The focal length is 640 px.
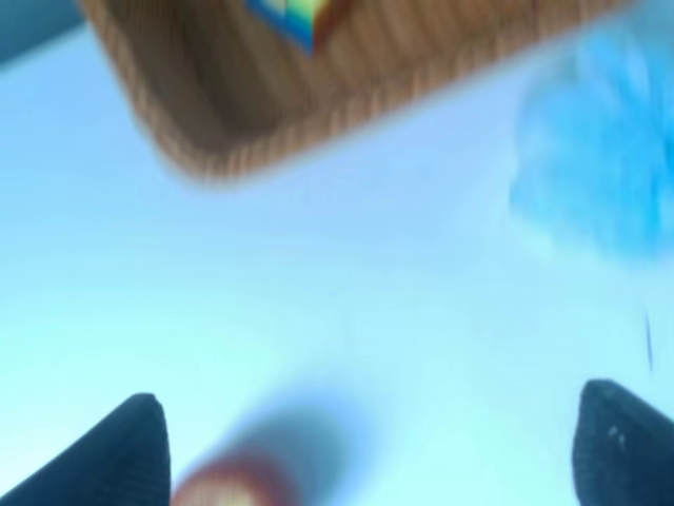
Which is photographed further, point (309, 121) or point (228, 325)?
point (228, 325)

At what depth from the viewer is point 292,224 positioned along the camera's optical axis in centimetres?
43.5

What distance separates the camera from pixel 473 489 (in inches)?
16.45

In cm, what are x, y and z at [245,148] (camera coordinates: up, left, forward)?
(5.5, 4.9, 34.7)

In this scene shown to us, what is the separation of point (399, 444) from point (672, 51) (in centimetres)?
31.3

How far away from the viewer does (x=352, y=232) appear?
1.420 feet

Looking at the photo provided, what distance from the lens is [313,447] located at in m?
0.42

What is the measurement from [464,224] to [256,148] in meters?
0.16

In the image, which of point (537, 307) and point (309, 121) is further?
point (537, 307)

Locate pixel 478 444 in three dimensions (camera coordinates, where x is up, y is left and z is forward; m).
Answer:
(-0.127, -0.093, 0.420)

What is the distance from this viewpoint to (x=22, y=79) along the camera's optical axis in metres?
0.45

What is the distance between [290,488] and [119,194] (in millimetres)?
224

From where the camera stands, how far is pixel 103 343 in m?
0.43

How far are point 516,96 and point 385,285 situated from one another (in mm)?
154

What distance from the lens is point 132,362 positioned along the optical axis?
0.43 meters

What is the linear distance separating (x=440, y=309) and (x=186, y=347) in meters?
0.17

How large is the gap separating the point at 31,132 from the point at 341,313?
9.77 inches

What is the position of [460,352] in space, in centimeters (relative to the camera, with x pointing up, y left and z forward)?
(-6.8, -8.3, 42.5)

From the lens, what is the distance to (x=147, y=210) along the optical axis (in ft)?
1.44

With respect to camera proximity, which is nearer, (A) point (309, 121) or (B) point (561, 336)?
(A) point (309, 121)

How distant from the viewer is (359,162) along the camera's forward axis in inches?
17.16
